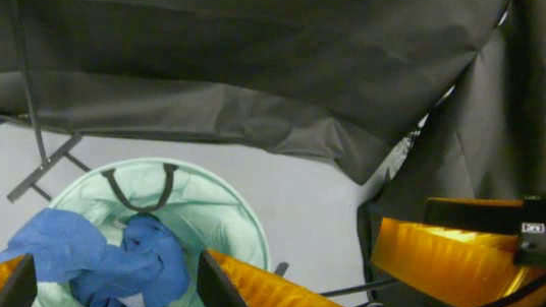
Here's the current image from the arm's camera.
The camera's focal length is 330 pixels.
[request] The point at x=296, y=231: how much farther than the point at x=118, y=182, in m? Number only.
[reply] 0.492
